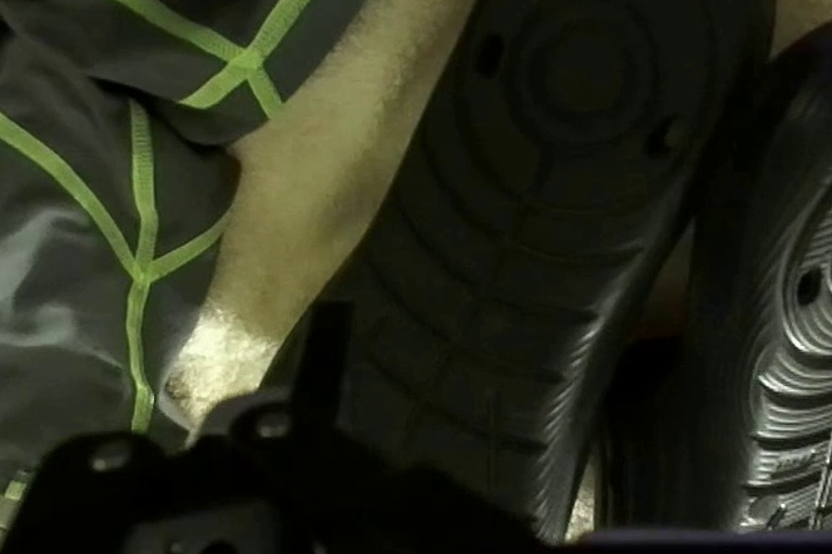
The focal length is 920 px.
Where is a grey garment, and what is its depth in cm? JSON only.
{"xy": [44, 216], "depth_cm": 30.8}
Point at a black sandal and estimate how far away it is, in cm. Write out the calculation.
Position in the image: (558, 166)
Opposite edges: (421, 121), (678, 235)
Span in pixels = sqrt((678 - 421)**2 + (235 - 121)**2) = 281 px
Real span ~ 7.8 cm
Distance from the camera = focal length * real span / span in pixels = 920 * 7.8 / 281 = 25.5 cm
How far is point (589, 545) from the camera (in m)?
0.088
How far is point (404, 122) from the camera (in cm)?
30.1
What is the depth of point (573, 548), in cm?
8.7
